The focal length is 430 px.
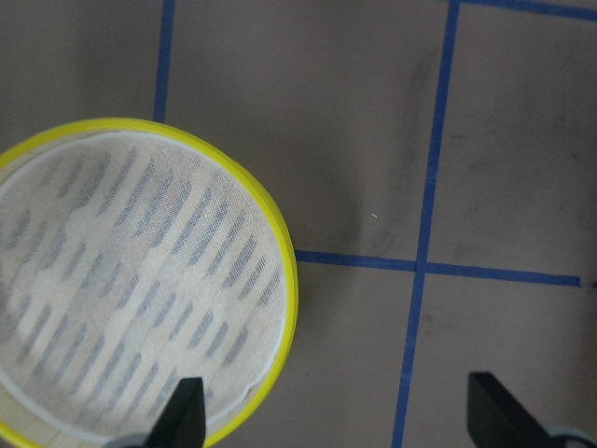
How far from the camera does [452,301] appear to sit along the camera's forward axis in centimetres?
39.2

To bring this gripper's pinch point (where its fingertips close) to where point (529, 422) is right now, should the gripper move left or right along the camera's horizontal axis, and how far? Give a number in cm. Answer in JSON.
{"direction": "right", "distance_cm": 4.8}

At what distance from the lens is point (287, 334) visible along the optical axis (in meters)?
0.264

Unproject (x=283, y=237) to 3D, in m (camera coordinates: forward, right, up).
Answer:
(0.259, -0.013, -0.010)

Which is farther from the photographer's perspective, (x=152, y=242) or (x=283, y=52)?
(x=283, y=52)

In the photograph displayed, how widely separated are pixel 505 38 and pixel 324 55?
6.27 inches

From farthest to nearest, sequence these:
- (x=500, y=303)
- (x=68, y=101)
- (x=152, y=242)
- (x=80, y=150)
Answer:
(x=500, y=303)
(x=68, y=101)
(x=152, y=242)
(x=80, y=150)

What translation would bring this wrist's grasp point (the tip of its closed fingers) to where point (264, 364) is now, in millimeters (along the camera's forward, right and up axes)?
(130, -37, -36)

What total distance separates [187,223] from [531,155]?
304 millimetres

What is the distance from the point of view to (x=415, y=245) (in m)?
0.386

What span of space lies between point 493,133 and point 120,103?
1.063 feet

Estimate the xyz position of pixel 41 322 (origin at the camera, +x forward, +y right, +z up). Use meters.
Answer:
(0.289, -0.177, -0.068)

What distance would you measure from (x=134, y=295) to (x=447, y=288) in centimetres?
26.4

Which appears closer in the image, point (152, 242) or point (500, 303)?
point (152, 242)

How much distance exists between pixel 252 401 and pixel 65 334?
0.449 feet

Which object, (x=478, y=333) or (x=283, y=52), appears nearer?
(x=283, y=52)

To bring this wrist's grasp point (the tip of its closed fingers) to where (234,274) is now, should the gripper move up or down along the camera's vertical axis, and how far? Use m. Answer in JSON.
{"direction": "up", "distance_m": 0.024}

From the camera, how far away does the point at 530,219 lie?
38.9 centimetres

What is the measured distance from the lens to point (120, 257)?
0.944ft

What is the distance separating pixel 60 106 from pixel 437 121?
0.322 metres

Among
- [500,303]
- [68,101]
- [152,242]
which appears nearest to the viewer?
[152,242]

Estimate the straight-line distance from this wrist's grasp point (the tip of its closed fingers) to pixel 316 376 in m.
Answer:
0.246

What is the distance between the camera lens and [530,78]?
14.92 inches

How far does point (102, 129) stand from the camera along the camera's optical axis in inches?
9.59

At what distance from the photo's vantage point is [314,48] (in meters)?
0.367

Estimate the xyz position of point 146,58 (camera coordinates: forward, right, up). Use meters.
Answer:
(0.361, -0.132, 0.137)

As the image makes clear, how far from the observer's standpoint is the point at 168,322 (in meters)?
0.293
